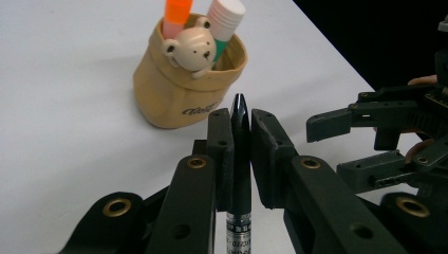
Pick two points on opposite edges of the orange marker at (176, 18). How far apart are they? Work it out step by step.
Physical span ~ 1.5 cm
Endpoints: (163, 17), (186, 20)
Apparent span = sqrt((186 - 163)**2 + (20 - 17)**2) = 23 px
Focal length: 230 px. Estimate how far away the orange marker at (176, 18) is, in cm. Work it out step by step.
Depth = focal length * physical span / apparent span = 230 * 1.5 / 23 = 15.0 cm
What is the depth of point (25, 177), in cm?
15.1
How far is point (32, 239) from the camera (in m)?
0.136
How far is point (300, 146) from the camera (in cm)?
28.0
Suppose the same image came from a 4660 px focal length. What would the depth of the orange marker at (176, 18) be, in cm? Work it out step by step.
Depth = focal length * physical span / apparent span = 4660 * 1.5 / 23 = 303.9 cm
